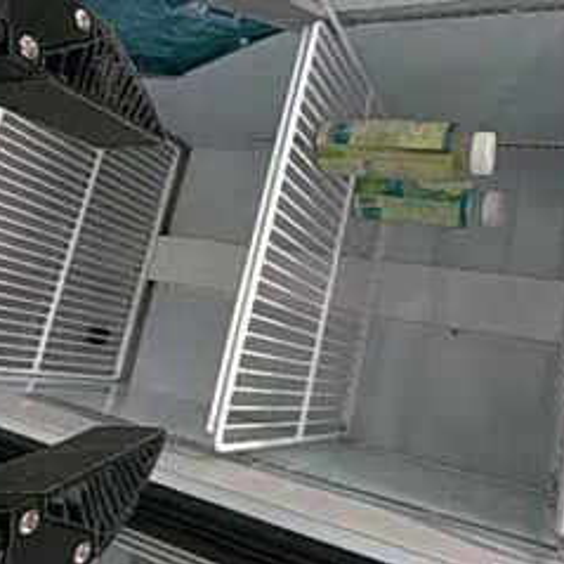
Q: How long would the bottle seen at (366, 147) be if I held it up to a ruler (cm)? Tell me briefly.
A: around 17.5 cm
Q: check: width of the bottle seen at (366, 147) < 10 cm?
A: yep
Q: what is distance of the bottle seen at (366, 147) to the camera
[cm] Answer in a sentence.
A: The bottle seen at (366, 147) sits about 50.7 cm away.
